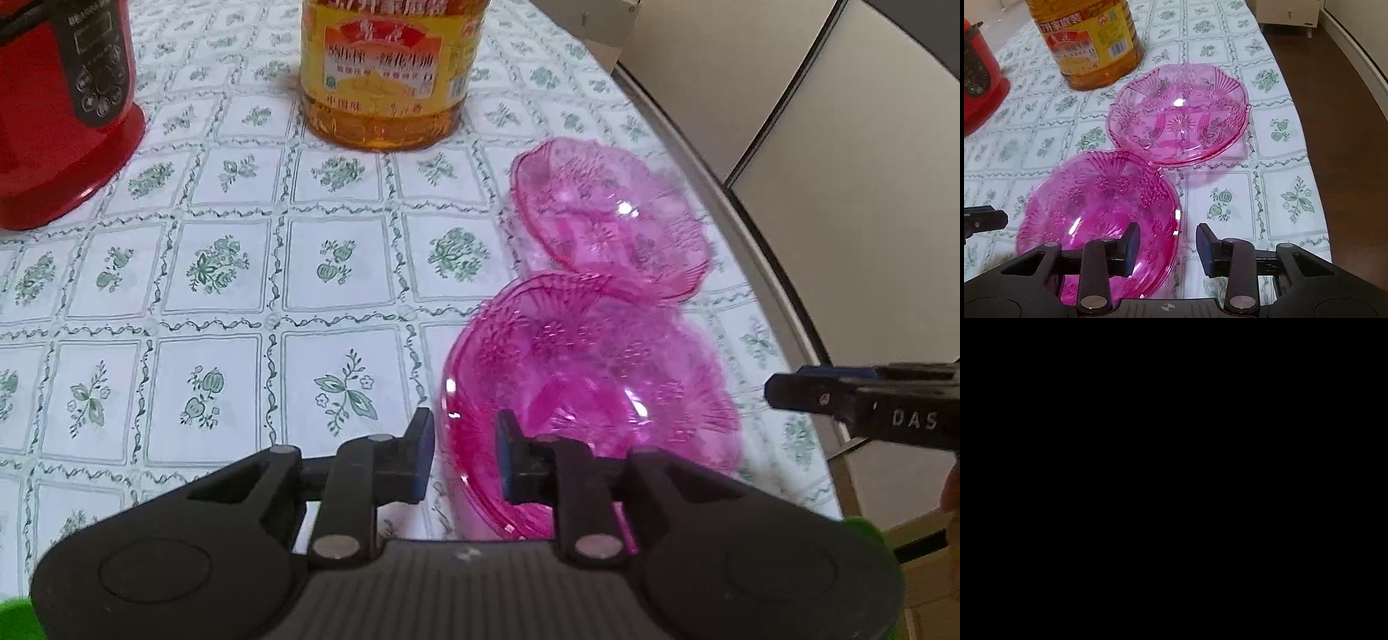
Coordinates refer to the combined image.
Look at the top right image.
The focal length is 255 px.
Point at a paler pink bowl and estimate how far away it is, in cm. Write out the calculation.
Pixel: (1178, 116)
Edge pixels: (1106, 123), (1250, 107)
Size in pixels = sqrt((1250 - 1106)^2 + (123 - 107)^2) = 145 px
Real size ≈ 18.1 cm
Depth = focal length * real size / size in pixels = 255 * 18.1 / 145 = 31.8 cm
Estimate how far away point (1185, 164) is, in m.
0.26
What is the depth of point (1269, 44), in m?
1.26
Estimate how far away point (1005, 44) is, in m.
0.74
